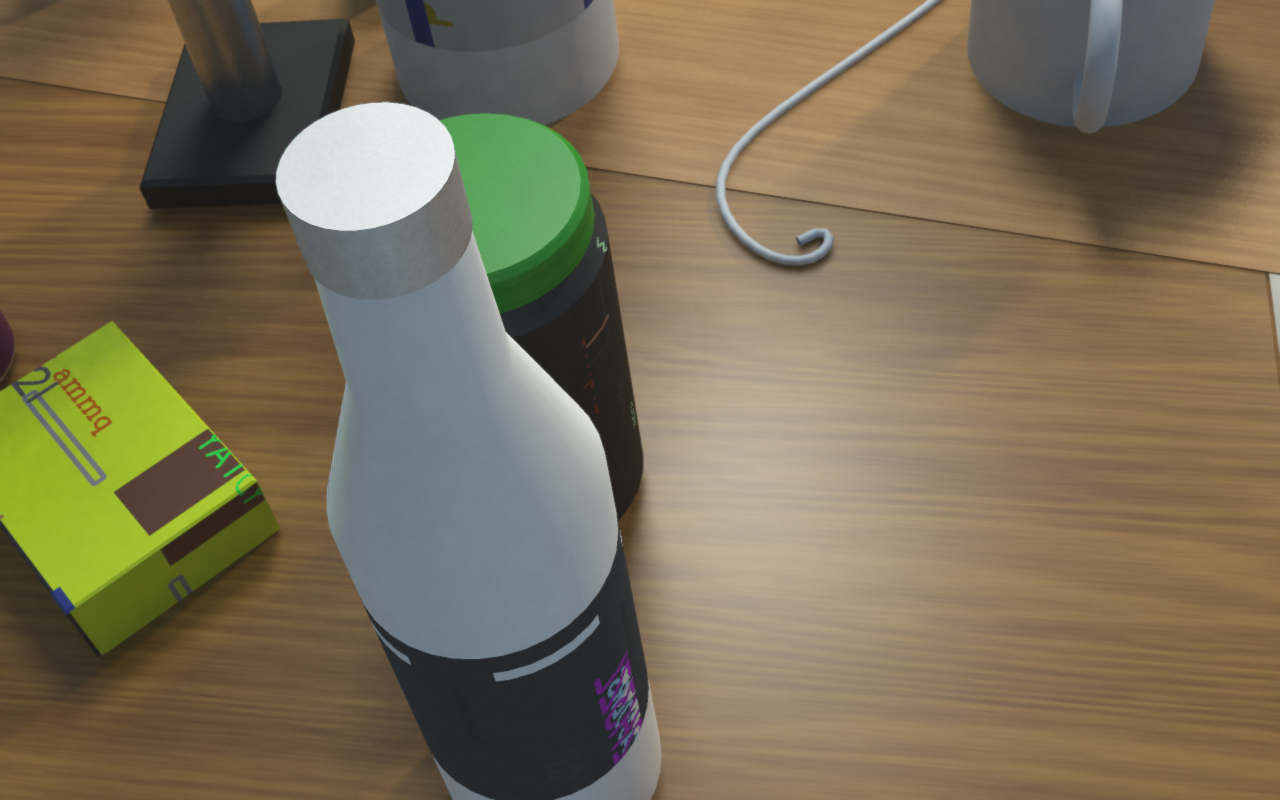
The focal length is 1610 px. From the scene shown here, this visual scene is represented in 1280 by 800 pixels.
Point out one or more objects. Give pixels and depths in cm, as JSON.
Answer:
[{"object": "bottle", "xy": [466, 481], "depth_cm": 30.7}]

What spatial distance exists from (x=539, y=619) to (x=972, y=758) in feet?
0.53

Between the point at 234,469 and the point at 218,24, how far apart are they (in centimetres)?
17.4

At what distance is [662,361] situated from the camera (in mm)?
533

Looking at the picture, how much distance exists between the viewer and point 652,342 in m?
0.54

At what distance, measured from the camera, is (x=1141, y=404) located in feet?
1.65

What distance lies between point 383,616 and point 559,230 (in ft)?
0.36

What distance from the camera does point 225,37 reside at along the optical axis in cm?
57.1

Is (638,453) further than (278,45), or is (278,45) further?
(278,45)

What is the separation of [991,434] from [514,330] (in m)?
0.17

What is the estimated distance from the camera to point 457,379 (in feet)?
0.96

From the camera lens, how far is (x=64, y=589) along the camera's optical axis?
0.47 m

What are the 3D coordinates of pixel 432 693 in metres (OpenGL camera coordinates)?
(-0.046, -0.066, -0.360)

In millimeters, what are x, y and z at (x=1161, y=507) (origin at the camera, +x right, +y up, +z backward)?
(156, -32, -480)

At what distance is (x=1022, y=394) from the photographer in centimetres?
51.0

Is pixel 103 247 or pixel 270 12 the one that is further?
pixel 270 12

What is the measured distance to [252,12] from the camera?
1.893ft

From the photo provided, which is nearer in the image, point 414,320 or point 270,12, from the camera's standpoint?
point 414,320
